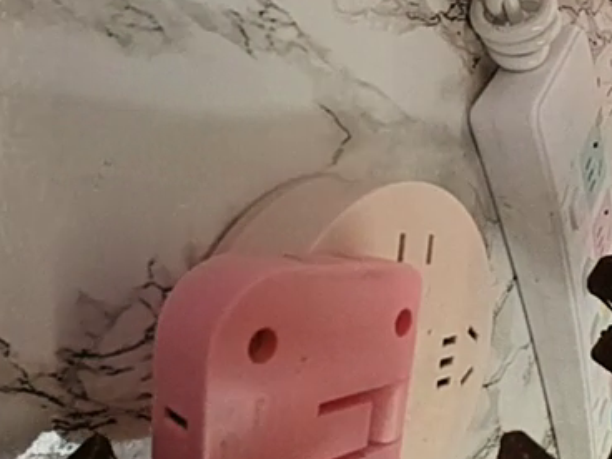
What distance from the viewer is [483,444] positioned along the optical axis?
0.251 m

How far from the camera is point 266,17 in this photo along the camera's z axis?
0.442 ft

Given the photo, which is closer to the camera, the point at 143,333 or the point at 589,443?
the point at 143,333

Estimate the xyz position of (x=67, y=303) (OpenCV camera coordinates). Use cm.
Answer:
(-4.8, 1.6, 10.7)

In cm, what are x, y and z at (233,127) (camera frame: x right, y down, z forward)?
(-1.7, -2.4, 13.2)

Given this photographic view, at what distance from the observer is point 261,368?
0.280 feet

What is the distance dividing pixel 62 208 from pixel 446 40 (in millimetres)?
149

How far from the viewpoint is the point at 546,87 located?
0.627 feet

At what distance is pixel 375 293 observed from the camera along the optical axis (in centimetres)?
10.3

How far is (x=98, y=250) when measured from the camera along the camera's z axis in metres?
0.111

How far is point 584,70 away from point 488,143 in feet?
0.212

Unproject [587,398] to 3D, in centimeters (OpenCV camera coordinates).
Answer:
(15.7, 9.8, 28.0)

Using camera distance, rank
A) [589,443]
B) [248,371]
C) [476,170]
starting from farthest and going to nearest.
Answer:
[589,443] > [476,170] > [248,371]

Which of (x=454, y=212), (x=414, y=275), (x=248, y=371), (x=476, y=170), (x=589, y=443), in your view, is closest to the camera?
(x=248, y=371)

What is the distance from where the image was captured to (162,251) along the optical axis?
0.401ft

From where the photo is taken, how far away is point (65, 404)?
0.109 meters

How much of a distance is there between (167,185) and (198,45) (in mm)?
33

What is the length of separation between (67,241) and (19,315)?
1.8 centimetres

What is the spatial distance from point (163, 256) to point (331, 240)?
3.7 centimetres

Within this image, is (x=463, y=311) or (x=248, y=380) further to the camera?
(x=463, y=311)

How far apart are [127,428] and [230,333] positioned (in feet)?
0.188

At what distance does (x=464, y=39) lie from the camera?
0.663 feet
